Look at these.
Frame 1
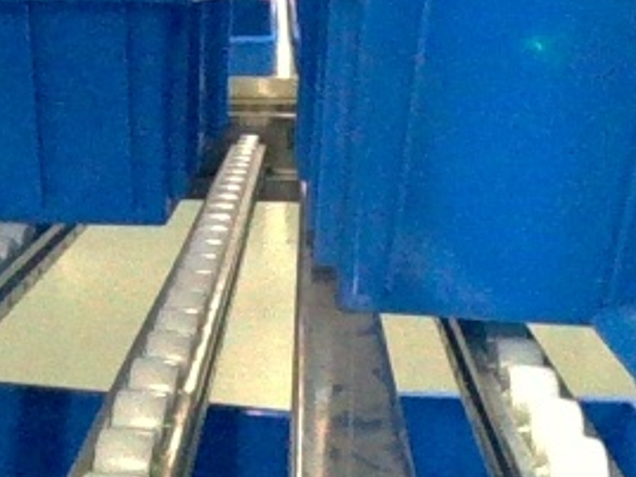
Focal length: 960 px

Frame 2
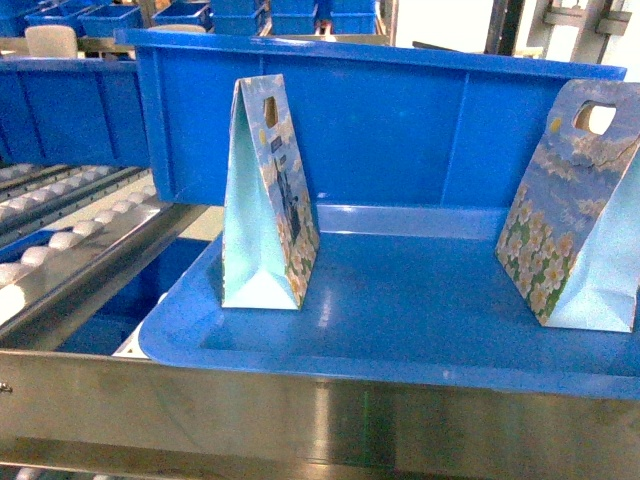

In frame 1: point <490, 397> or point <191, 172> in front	point <490, 397>
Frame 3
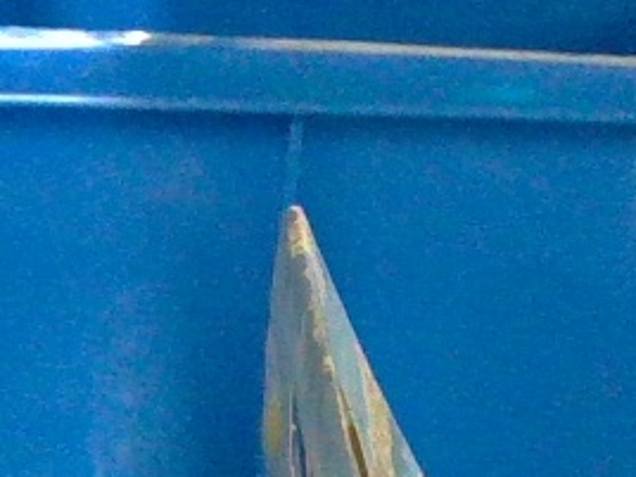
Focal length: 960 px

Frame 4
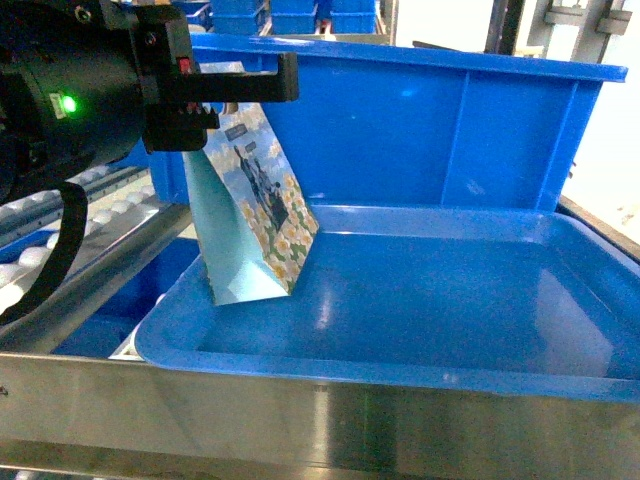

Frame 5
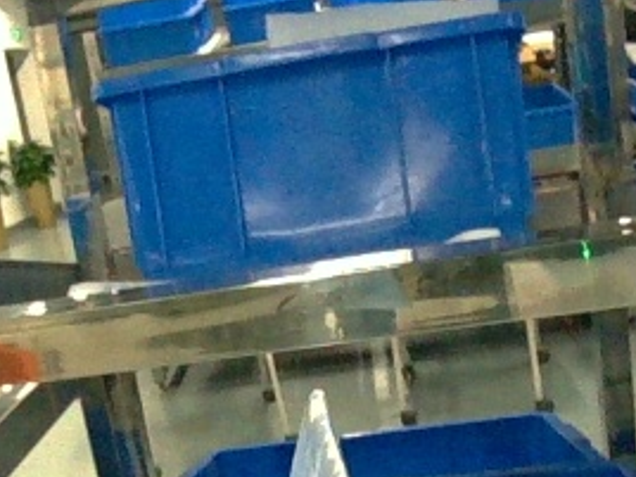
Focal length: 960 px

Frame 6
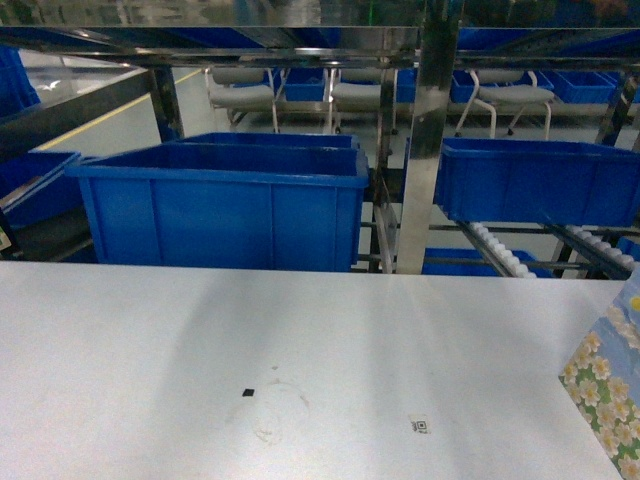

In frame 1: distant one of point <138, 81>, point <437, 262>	point <138, 81>
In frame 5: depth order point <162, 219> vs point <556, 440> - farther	point <556, 440>
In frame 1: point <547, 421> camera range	15.5 inches
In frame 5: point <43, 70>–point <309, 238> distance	22.0 inches
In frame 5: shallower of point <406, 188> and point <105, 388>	point <406, 188>
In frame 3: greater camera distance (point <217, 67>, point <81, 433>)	point <81, 433>
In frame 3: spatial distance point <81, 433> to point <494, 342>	4.6 inches
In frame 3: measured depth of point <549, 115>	9.2 inches
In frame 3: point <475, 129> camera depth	9.3 inches
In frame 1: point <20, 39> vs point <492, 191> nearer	point <492, 191>
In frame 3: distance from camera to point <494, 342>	10.4 inches
